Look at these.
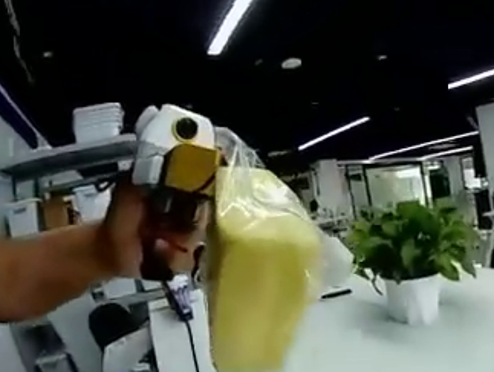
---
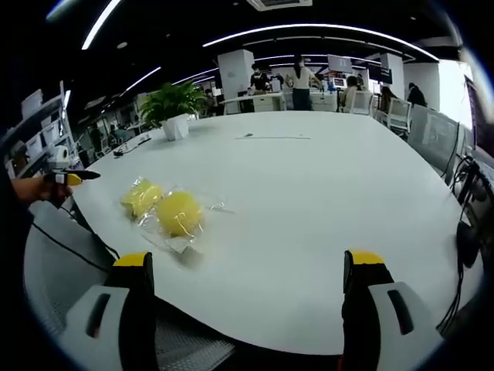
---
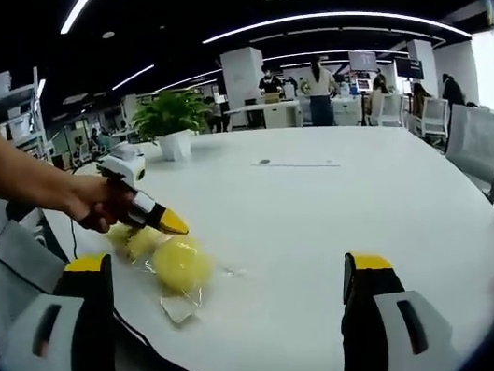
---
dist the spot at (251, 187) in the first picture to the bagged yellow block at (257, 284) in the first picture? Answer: 4.3 centimetres.
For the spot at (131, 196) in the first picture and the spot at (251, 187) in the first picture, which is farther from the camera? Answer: The spot at (131, 196) in the first picture.
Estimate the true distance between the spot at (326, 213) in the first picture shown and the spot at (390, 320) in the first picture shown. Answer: 519.3 centimetres.
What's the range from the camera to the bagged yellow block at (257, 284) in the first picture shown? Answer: 11.3 centimetres.
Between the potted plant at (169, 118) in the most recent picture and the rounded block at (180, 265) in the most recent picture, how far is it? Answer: 69.4 centimetres.
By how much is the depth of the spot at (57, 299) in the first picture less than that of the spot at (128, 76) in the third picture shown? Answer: 411.9 centimetres.
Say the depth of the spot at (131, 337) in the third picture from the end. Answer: 128.7 centimetres.
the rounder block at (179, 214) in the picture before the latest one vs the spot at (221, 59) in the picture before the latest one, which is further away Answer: The spot at (221, 59) in the picture before the latest one.
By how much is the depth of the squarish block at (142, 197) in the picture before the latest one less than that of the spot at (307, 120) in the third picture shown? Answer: 268.8 centimetres.
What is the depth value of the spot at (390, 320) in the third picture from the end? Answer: 75.2 centimetres.
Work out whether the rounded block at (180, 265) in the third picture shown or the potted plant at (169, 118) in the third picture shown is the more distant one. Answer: The potted plant.
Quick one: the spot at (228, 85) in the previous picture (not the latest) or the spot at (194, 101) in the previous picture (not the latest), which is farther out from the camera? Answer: The spot at (228, 85) in the previous picture (not the latest).
